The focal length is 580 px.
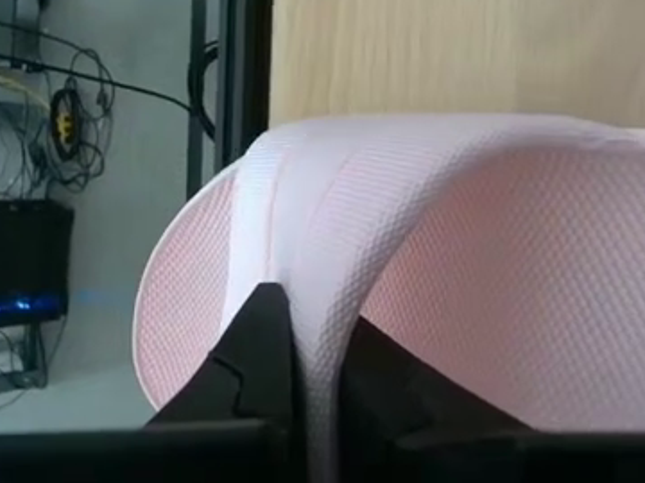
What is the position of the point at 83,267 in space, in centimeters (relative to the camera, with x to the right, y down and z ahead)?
(-90.6, 10.0, 210.6)

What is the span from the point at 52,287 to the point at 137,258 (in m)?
0.521

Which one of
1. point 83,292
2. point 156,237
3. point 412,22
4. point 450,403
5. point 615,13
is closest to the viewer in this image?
point 450,403

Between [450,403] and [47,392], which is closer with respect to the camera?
[450,403]

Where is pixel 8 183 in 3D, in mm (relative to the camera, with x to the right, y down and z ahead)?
(-1302, -239, 2252)

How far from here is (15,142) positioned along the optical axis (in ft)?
7.365

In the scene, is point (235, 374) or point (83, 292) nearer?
point (235, 374)

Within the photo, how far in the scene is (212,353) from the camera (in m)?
0.078

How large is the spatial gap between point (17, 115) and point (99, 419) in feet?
4.095

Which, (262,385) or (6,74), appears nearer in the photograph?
(262,385)

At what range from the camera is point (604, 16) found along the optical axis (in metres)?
0.140

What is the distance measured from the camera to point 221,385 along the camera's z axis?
68 millimetres

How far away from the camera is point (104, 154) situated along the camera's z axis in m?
1.974

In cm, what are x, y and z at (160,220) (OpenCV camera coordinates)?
(-51.2, -6.4, 177.8)

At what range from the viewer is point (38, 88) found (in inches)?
86.84

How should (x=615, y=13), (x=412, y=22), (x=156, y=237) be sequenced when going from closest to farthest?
(x=615, y=13) → (x=412, y=22) → (x=156, y=237)

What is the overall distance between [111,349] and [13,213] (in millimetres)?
615

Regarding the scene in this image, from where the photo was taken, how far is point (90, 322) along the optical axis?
6.874 ft

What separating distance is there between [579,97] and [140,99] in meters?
1.849

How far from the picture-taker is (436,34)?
166 mm

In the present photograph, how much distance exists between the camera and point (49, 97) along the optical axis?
2198 mm

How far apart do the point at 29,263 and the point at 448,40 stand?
7.268 feet

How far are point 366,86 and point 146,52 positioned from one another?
1788 millimetres
